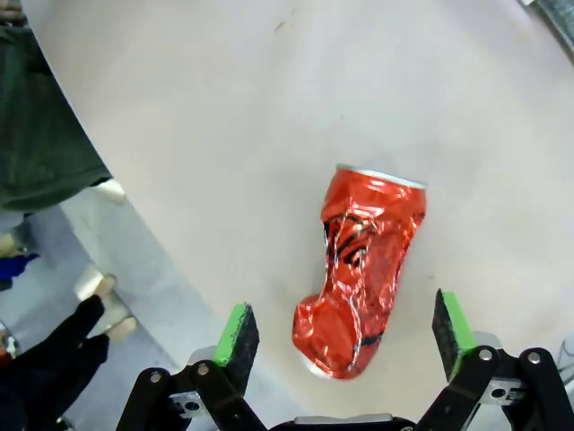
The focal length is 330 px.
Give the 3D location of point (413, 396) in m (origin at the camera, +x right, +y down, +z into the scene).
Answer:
(0.102, 0.141, 0.221)

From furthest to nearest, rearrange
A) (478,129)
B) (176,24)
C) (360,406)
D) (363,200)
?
(360,406), (176,24), (478,129), (363,200)

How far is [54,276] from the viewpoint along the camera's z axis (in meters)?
1.479

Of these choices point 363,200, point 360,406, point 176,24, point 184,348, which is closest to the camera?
point 363,200

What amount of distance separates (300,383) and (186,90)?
23.6cm

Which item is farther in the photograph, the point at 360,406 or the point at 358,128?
the point at 360,406

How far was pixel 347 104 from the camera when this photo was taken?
7.41 inches

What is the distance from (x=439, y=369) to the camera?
212 millimetres

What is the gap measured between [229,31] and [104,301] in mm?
1526

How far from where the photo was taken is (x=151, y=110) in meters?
0.214

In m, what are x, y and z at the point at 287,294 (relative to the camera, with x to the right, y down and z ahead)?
(0.000, 0.052, 0.222)

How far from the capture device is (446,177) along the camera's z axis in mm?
185

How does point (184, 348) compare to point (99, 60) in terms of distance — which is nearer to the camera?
point (99, 60)

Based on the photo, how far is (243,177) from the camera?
21.1 centimetres

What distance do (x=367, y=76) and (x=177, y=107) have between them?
129 mm

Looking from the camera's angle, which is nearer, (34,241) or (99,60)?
(99,60)

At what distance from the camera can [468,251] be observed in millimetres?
191

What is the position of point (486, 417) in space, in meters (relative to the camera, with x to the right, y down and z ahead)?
(0.191, 0.189, 0.229)

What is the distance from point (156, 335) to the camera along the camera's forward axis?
1.375m

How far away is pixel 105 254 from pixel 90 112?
4.345 ft

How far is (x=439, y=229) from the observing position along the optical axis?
0.192m

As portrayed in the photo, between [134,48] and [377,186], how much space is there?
0.670 ft

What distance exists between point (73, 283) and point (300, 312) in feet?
5.634
